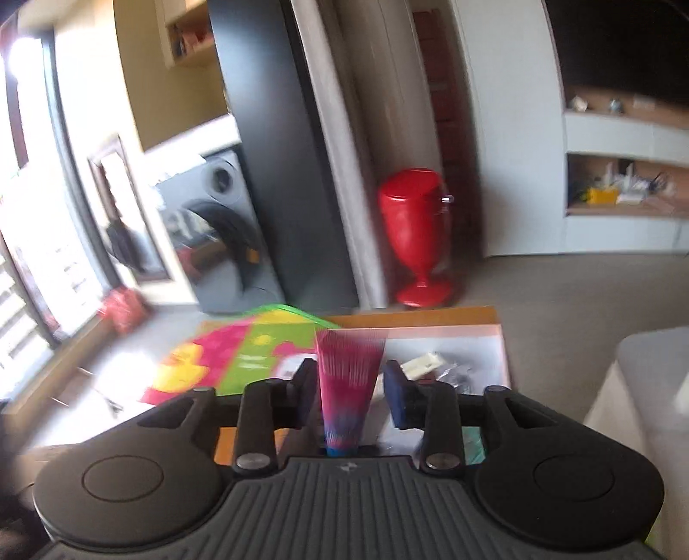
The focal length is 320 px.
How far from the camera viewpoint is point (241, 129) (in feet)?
3.57

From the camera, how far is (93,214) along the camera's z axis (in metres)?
1.63

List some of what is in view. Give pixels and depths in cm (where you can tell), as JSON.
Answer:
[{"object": "magenta toothpaste tube", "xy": [347, 414]}, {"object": "red pedestal bin", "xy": [414, 224], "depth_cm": 111.0}, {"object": "box", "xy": [498, 346], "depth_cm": 30.8}, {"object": "grey cushion", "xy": [637, 388]}]

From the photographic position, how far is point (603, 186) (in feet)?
4.38

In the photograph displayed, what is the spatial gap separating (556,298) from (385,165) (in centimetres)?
97.3

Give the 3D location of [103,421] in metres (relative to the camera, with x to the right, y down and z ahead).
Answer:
(-1.158, 0.613, 1.091)

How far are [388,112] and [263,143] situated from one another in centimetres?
53.4

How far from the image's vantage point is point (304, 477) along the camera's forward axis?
5.1 cm

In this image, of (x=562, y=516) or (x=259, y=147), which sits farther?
(x=259, y=147)

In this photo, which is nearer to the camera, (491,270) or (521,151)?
(521,151)

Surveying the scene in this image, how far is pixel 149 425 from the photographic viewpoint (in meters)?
0.06

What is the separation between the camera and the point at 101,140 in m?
1.30

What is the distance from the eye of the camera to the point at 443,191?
1.07 m

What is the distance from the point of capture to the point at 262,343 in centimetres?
47.7

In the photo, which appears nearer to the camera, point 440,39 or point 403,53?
point 403,53

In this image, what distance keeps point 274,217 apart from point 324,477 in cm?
130.6

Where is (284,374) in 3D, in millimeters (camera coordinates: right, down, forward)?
(-86, 110, 413)

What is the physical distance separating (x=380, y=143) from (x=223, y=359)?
3.765 ft
